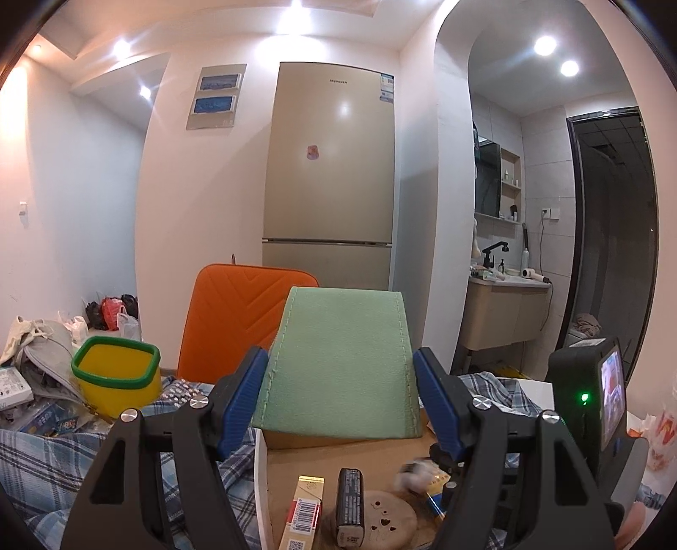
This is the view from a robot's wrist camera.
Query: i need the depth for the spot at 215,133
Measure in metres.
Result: 1.23 metres
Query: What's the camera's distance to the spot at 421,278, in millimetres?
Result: 1275 millimetres
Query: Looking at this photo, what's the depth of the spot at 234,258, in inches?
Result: 53 inches
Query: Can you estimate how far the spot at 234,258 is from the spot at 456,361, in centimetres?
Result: 168 centimetres
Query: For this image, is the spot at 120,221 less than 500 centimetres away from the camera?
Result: yes
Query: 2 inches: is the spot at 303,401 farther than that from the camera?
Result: yes
